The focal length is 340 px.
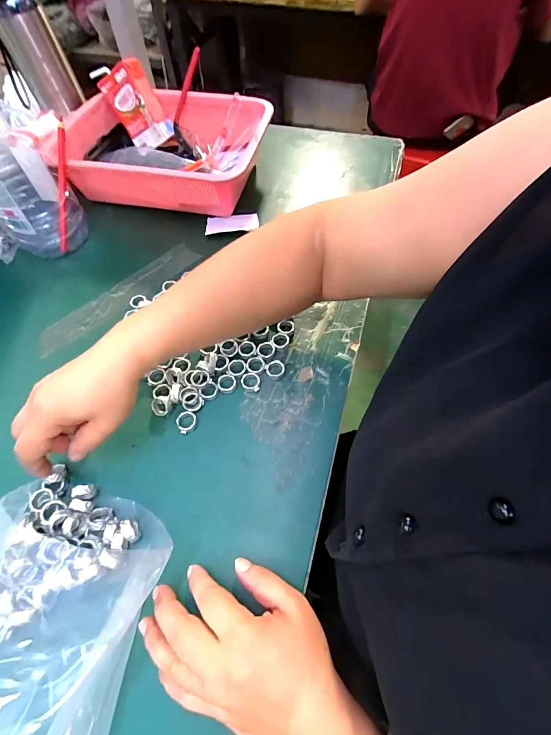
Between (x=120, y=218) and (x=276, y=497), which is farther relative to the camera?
(x=120, y=218)

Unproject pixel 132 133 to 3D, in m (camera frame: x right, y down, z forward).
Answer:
(-0.233, -0.383, 0.560)

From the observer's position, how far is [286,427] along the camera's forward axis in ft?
1.132

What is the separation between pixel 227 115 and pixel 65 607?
65.1 cm

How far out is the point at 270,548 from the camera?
0.287m

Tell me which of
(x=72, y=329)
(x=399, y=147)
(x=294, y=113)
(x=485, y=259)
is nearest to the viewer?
(x=485, y=259)

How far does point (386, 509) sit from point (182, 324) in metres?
0.201

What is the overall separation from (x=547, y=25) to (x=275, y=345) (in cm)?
133.4

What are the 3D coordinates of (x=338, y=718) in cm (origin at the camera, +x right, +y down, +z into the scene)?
(3.8, 21.2, 20.7)

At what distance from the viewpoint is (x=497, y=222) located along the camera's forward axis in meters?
0.182

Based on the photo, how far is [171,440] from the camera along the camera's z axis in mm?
339

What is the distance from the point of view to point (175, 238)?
0.499m

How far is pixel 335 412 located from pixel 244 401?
0.311ft

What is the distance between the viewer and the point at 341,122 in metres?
1.916

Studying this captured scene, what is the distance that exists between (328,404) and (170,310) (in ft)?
0.594

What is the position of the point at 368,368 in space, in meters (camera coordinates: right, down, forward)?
(0.330, 0.002, 1.211)

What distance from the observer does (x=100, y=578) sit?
278mm

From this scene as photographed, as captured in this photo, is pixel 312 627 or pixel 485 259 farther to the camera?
pixel 312 627

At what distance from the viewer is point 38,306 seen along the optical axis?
450 mm

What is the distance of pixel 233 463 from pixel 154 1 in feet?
5.119

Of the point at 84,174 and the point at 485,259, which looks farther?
the point at 84,174

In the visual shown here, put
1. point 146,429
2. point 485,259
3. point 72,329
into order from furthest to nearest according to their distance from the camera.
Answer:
point 72,329
point 146,429
point 485,259

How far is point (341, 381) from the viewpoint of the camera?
371 millimetres
